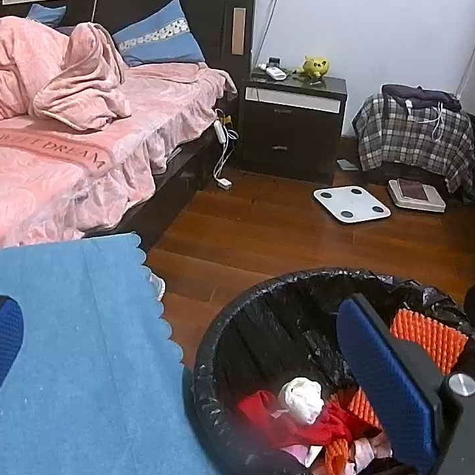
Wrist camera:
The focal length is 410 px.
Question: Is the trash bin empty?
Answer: No, it has trash in it.

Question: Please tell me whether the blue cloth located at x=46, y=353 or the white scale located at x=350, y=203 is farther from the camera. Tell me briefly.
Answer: The white scale lies farther out.

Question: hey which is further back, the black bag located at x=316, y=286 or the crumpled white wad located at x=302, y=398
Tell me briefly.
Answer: The black bag sits farther back.

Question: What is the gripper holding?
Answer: The gripper isn't holding anything.

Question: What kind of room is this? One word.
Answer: Bedroom

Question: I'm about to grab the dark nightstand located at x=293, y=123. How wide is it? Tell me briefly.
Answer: Looks like 50.0 cm.

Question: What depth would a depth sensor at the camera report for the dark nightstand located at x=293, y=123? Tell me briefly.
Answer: Close to 185.1 cm.

